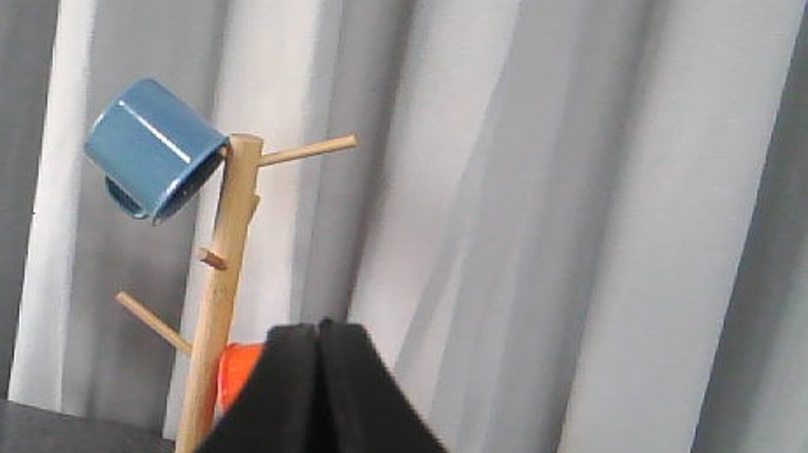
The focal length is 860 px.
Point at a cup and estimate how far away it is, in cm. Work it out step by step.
Location: (153, 146)
Edge pixels: (106, 111), (193, 190)
Span in pixels = √((193 − 106)² + (190 − 111)²) = 118 px
True span ≈ 7.3 cm
Depth = focal length × true span / span in pixels = 860 × 7.3 / 118 = 53.2 cm
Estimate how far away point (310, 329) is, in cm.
11.1
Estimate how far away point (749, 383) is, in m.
0.65
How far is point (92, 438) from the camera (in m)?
0.70
